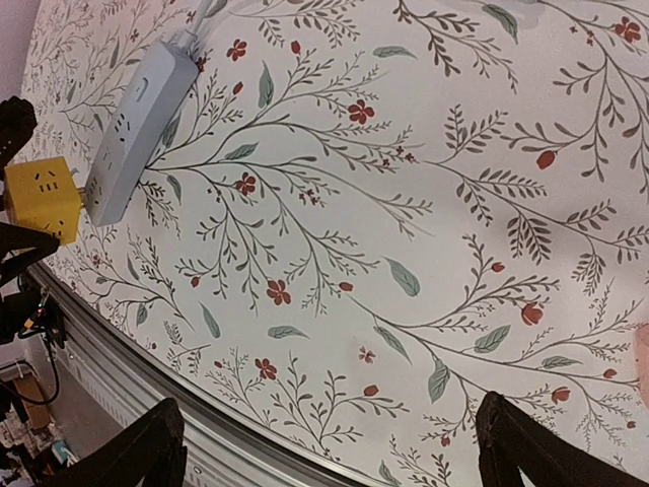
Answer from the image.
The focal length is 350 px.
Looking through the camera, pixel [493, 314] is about 16.7cm away.
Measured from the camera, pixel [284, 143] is 20.5cm away.
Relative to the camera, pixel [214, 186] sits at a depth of 23.3cm.
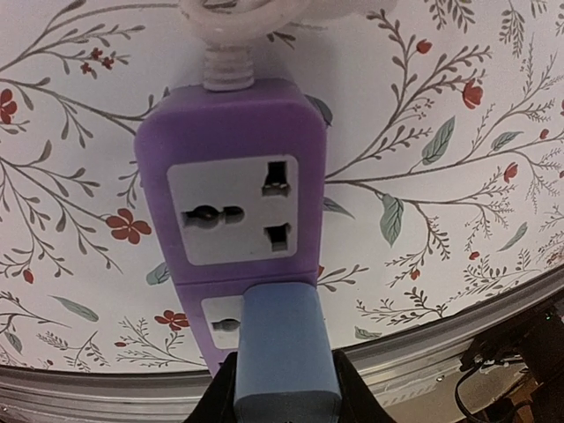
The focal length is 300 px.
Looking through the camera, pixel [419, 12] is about 8.3cm away.
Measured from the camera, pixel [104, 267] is 12.2cm away.
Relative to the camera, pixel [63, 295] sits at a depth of 12.8cm.
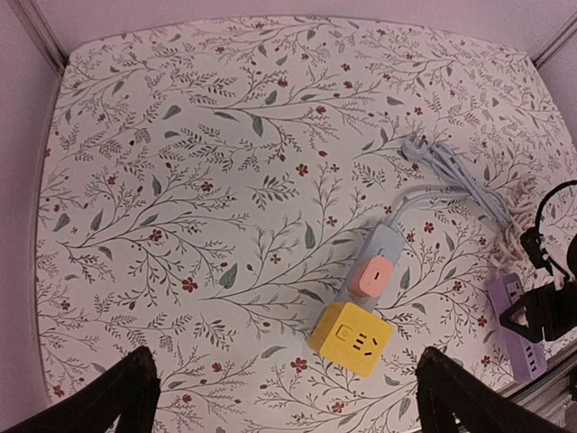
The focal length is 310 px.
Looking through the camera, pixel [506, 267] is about 40.2cm away.
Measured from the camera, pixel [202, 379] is 32.0cm away.
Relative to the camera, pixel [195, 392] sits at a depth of 31.4cm.
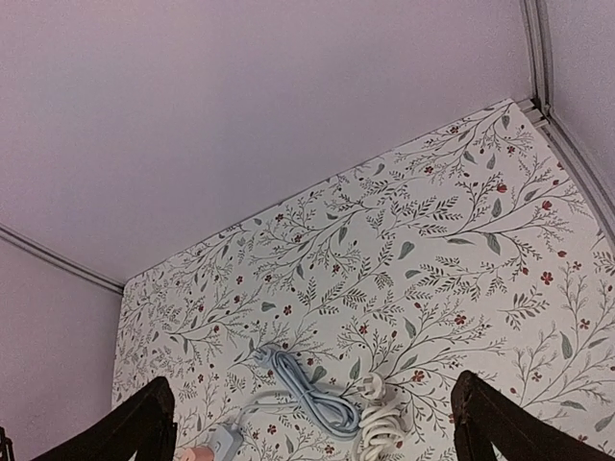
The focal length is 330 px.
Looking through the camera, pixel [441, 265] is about 42.9cm away.
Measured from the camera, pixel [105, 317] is 84.2cm away.
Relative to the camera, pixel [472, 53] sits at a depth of 40.6cm.
